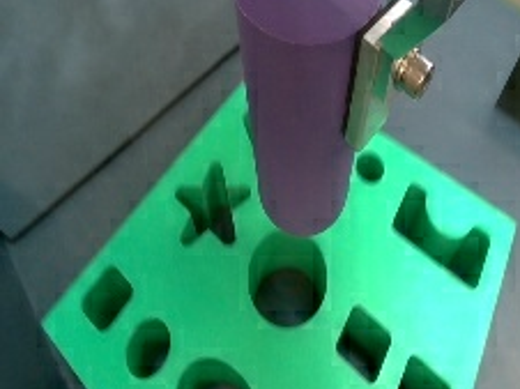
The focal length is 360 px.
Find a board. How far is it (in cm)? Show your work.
Position in the image: (380, 265)
Opposite edges: (109, 242), (484, 344)
Size in pixels = √((484 - 109)² + (344 - 242)²) = 389 px
Real size ≈ 24.9 cm
Depth = focal length × real size / size in pixels = 360 × 24.9 / 389 = 23.0 cm
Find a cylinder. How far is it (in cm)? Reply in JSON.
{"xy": [307, 70], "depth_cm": 11.3}
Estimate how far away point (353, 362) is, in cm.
25.5
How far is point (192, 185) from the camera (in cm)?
27.1
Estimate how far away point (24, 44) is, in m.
0.294
